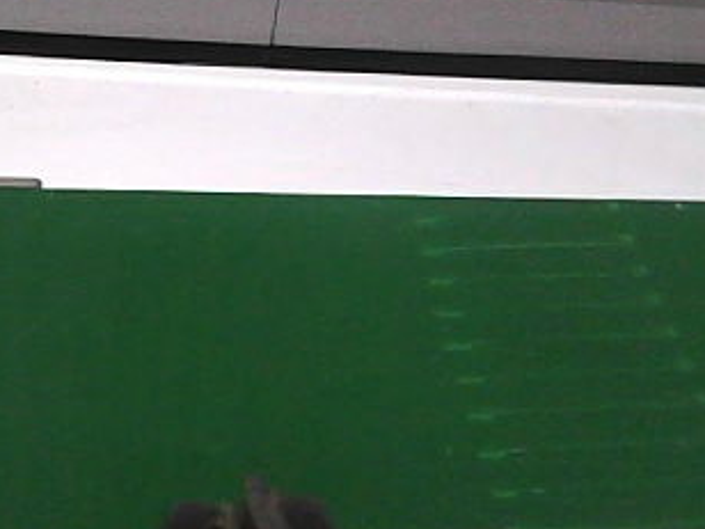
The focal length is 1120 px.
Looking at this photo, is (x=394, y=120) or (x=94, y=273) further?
(x=394, y=120)

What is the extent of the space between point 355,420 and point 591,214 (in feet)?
0.462

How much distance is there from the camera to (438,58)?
1.996 feet

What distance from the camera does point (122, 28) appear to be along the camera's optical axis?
1.868 feet

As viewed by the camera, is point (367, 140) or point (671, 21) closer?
point (367, 140)

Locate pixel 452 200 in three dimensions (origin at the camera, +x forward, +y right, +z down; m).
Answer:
(0.423, 0.036, -0.024)

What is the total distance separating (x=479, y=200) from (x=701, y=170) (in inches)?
7.89

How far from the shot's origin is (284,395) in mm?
342

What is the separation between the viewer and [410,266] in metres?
0.393

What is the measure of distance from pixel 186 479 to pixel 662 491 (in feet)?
0.459

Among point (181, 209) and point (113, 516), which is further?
point (181, 209)

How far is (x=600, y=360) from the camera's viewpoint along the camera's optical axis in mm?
375

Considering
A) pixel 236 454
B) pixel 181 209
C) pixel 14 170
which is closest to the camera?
pixel 236 454

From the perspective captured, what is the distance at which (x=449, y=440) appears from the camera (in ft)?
1.114

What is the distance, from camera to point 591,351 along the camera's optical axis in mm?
378

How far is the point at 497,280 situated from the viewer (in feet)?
1.297

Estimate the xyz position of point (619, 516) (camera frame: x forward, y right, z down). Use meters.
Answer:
(0.330, 0.076, 0.072)

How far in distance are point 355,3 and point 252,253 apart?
0.760 feet

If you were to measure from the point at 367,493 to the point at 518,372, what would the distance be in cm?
7.3

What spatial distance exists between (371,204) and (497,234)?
0.046 metres

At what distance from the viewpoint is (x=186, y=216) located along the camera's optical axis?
1.294 ft

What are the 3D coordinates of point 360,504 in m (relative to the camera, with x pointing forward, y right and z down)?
(0.317, 0.002, 0.068)

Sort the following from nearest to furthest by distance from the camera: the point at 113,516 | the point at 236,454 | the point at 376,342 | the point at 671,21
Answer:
the point at 113,516 < the point at 236,454 < the point at 376,342 < the point at 671,21
